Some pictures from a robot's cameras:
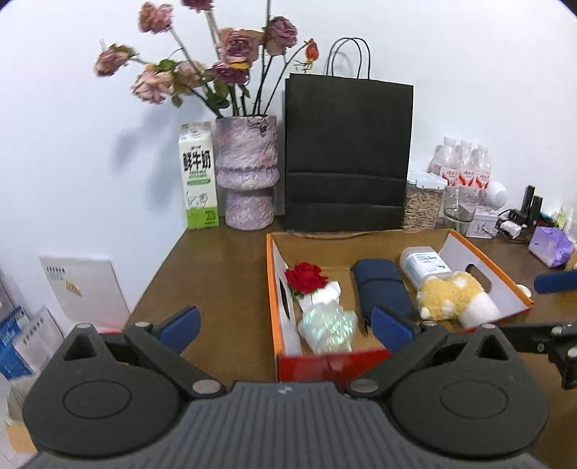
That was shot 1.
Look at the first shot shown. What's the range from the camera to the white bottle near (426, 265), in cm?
about 36.7 cm
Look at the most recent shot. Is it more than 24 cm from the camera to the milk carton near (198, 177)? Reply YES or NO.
YES
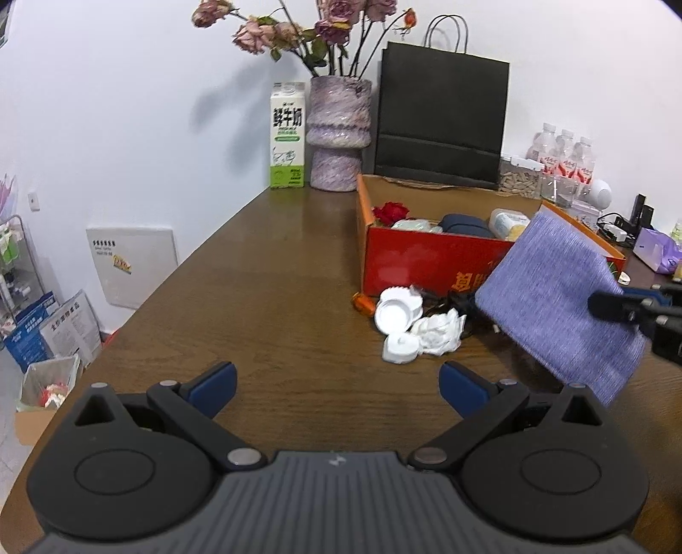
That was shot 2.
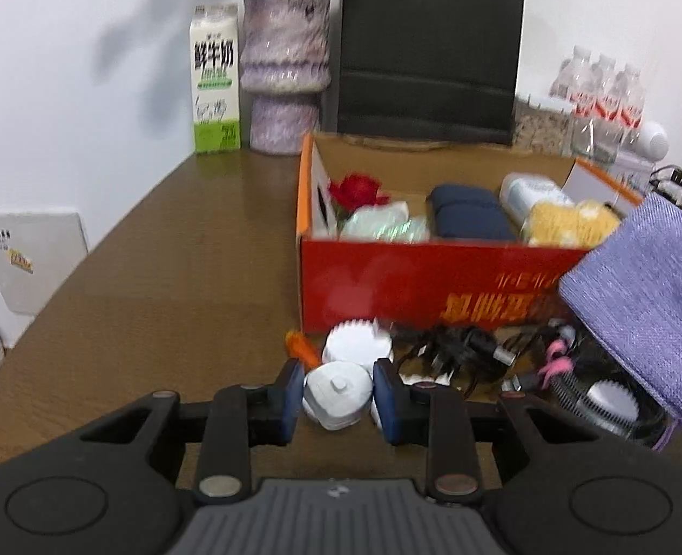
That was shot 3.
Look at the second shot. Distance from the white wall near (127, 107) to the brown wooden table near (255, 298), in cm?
about 83.8 cm
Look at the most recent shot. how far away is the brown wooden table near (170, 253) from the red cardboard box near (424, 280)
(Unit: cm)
about 22.4 cm
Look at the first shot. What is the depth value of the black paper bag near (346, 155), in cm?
about 50.5 cm
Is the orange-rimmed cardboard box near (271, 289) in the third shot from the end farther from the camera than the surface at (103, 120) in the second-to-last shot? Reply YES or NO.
NO
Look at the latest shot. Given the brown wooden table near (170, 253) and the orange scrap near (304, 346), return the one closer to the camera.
the orange scrap
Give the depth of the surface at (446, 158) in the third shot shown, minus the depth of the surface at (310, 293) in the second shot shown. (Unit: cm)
11.0 cm
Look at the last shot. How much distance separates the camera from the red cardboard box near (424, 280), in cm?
about 23.0 cm
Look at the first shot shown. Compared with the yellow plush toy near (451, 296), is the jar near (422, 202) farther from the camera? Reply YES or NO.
YES
